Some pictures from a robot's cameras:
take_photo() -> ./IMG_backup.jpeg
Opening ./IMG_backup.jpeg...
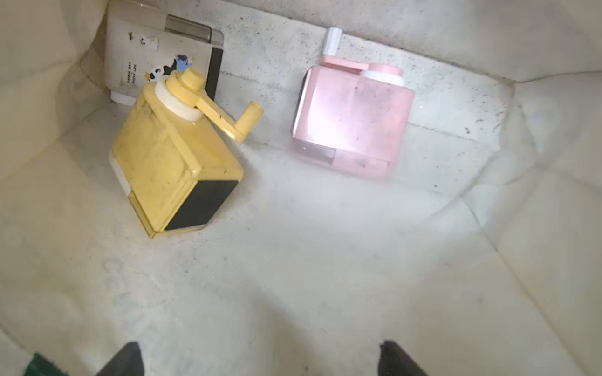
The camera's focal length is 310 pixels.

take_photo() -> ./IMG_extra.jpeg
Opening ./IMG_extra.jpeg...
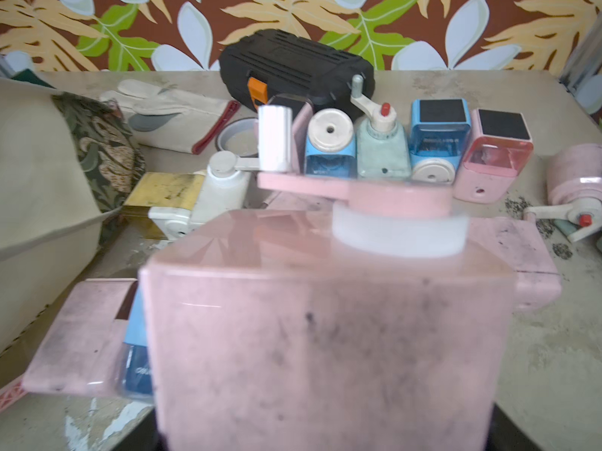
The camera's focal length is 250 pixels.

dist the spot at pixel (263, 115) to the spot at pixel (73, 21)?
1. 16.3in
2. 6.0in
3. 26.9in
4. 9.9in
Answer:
3
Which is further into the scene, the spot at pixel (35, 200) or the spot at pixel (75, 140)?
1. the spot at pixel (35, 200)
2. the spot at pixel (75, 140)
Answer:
2
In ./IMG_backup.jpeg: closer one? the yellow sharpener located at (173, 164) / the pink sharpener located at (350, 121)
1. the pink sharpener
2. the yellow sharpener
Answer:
2
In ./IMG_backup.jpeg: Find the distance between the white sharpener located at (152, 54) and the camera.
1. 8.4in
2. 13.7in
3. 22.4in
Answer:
1
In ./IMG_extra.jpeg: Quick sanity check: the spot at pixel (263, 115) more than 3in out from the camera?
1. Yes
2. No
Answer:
1
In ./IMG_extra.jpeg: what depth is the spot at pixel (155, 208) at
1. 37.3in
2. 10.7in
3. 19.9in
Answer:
2
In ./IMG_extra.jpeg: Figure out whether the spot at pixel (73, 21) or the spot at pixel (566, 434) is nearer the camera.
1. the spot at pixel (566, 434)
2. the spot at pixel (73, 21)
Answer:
1
